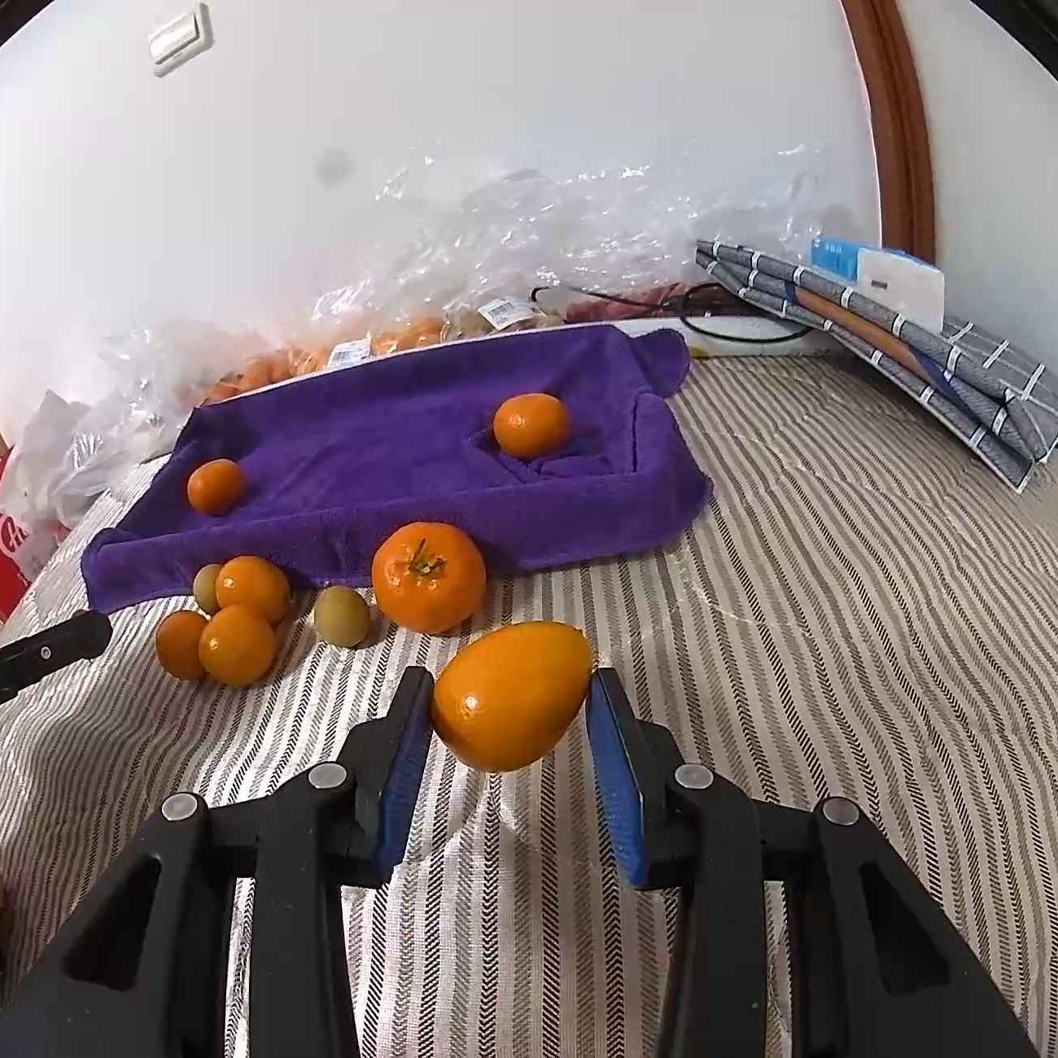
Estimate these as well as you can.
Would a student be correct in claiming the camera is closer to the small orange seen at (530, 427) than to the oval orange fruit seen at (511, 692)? no
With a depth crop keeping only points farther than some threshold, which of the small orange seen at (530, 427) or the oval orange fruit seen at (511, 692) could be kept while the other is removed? the small orange
